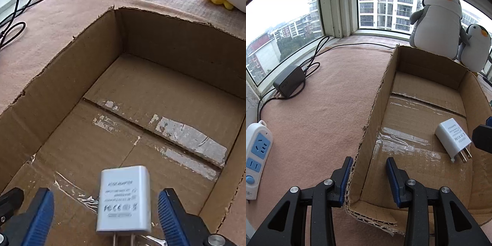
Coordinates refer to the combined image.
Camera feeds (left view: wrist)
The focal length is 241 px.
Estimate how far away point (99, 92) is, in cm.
24.5
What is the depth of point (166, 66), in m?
0.25
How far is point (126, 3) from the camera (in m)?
0.34
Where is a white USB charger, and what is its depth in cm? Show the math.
Position in the image: (124, 198)
Edges: (97, 211), (150, 209)
Span in pixels = √((150 − 97)² + (211 − 209)²) = 53 px
True span ≈ 3.5 cm
Depth = focal length × true span ÷ span in pixels = 241 × 3.5 ÷ 53 = 15.9 cm
